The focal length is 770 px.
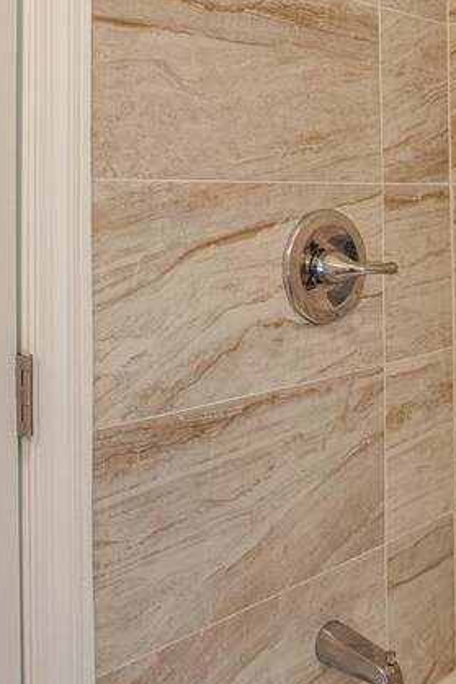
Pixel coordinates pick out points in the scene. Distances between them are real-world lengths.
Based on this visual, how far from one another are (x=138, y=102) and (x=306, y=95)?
0.30 meters

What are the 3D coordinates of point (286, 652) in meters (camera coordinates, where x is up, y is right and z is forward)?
(-0.45, 0.09, 1.22)

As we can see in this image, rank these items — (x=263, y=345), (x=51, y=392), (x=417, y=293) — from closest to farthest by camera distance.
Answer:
(x=51, y=392) < (x=263, y=345) < (x=417, y=293)

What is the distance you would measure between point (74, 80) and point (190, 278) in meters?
0.29

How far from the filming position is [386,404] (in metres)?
1.33

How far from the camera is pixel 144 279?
988mm

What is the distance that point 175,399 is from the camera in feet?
3.42

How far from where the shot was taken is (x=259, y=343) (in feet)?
3.69

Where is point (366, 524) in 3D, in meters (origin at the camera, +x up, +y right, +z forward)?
(-0.30, 0.24, 1.32)

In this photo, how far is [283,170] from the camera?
1116 mm

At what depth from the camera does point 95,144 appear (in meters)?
0.92

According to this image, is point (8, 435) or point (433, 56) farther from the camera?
point (433, 56)

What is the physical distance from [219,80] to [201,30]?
0.07 metres

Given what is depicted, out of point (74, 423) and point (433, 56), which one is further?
point (433, 56)

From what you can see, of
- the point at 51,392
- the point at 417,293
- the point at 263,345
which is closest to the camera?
the point at 51,392

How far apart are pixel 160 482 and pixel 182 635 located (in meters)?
0.21

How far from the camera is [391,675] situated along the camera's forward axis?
1168 millimetres

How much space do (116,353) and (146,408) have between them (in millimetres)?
87

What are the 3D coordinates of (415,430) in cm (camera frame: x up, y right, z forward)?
(-15, 34, 138)

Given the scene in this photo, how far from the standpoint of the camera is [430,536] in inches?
56.6

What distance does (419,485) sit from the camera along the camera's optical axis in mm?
1406

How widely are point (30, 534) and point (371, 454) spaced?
59 cm

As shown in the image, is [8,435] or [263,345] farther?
[263,345]
